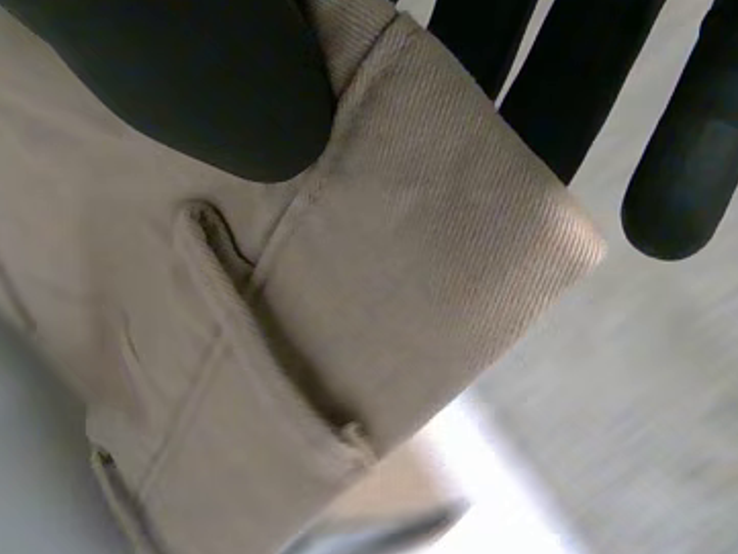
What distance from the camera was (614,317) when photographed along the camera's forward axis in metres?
0.547

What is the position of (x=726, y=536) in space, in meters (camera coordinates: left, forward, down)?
(-0.240, 0.533, 0.174)

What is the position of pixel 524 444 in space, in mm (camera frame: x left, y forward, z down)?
(-111, 576, 119)

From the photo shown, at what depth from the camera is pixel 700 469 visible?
53.6 cm

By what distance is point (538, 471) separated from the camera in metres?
0.573

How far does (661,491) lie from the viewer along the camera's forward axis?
54.5 centimetres

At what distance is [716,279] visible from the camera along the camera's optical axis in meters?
0.522

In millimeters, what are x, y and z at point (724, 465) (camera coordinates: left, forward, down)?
(-238, 530, 126)

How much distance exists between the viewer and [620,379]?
1.800ft

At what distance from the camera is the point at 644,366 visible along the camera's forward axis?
543 millimetres

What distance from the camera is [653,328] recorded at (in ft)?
1.768

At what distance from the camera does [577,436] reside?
22.12 inches
